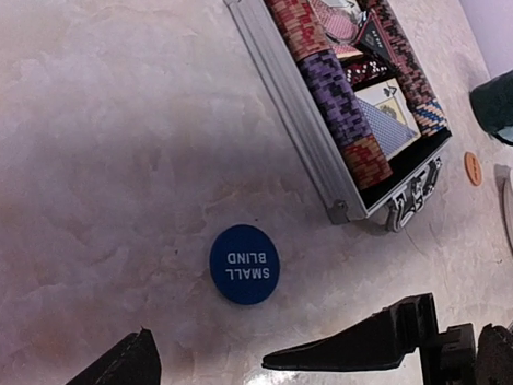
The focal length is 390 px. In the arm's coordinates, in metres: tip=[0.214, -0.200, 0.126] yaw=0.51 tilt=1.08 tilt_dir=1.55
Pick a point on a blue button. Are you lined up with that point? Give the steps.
Blue button: at (245, 263)
Where the gripper would land if it went straight down: (315, 356)
Offset right in the picture ≈ 0.055 m (as if seen from straight overhead; perspective puts the point's pixel left of the landing spot)
Offset up in the picture ≈ 0.045 m
Picture right, in the arm's axes = (cos(yaw), sin(yaw)) = (cos(0.51), sin(0.51)) = (0.873, 0.488)
Picture up, in the arm's axes = (-sin(yaw), cos(yaw)) = (-0.488, 0.873)
Move = offset right * picture right + offset up * picture up = 0.055 * (0.873, 0.488) + 0.045 * (-0.488, 0.873) = (0.026, 0.066) m
Target = tip + move = (0.214, -0.200) + (0.026, 0.066) = (0.240, -0.134) m
Distance to move = sqrt(0.026^2 + 0.066^2) = 0.071 m
Lined up (within 0.02 m)? 0.071 >= 0.02, so no
